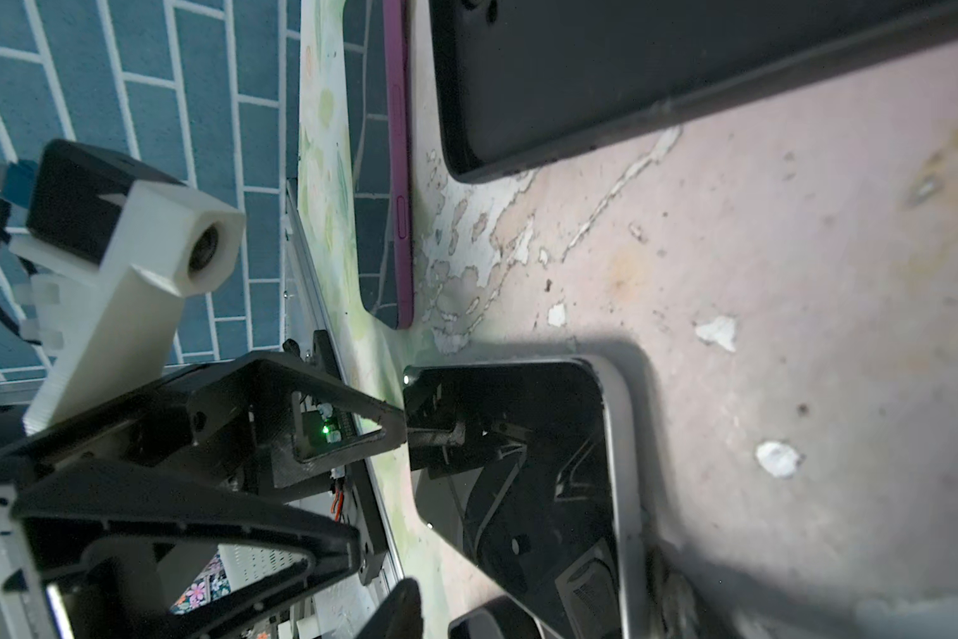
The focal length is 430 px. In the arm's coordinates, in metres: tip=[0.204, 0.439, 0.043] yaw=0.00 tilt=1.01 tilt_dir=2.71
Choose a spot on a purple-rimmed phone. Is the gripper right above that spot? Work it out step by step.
Purple-rimmed phone: at (386, 153)
Where the gripper would land: (588, 569)
Offset right in the image ≈ -0.127 m
Offset up in the image ≈ 0.123 m
Image right, in the arm's axes = (cos(yaw), sin(yaw)) = (cos(0.00), sin(0.00)) = (1.000, 0.000)
Image up, in the arm's axes = (-sin(yaw), cos(yaw)) = (0.000, 1.000)
Move = offset right · image right + offset up · image up = -0.127 · (1.000, 0.000) + 0.123 · (0.000, 1.000) = (-0.127, 0.123) m
Goal = tip + move = (0.204, 0.439) + (-0.127, 0.123) = (0.077, 0.562) m
Distance to move = √((-0.127)² + 0.123²) = 0.177 m
Lined up (within 0.02 m)? 0.177 ≥ 0.02, so no
